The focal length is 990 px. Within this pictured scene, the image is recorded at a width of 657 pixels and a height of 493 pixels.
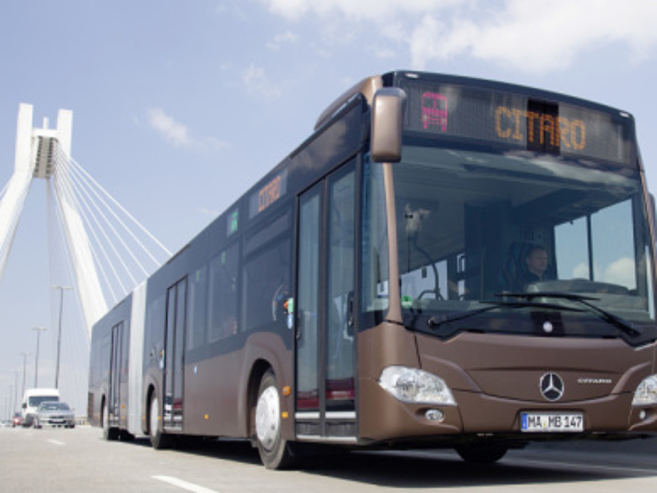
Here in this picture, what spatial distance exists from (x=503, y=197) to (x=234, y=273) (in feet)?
13.8

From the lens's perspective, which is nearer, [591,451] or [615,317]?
[615,317]

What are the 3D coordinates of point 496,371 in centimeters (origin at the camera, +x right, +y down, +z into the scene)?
(111, 83, 648)

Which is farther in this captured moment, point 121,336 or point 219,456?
point 121,336

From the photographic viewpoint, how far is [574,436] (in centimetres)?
675

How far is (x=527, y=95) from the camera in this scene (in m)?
7.44

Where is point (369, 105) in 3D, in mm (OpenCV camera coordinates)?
(293, -990, 6998)

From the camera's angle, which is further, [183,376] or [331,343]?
[183,376]

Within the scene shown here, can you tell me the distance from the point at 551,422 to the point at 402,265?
4.83 feet

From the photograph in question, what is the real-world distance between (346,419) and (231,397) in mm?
3309

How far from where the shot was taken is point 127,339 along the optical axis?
1741 centimetres

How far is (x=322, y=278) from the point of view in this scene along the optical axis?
756cm

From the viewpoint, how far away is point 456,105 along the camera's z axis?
7126mm

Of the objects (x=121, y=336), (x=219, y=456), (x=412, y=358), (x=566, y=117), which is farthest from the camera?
(x=121, y=336)

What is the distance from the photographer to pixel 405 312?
6.42 m

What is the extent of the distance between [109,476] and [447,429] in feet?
11.4

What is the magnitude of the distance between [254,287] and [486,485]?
3.46 metres

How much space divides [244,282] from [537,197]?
3.78 meters

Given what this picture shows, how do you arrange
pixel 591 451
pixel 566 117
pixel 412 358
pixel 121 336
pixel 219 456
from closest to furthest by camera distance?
pixel 412 358 → pixel 566 117 → pixel 591 451 → pixel 219 456 → pixel 121 336

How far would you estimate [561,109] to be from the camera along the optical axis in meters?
7.54

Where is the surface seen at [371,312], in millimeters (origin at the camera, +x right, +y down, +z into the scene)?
(288, 441, 6626)

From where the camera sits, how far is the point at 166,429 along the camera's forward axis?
13.5m

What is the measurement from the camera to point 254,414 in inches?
366
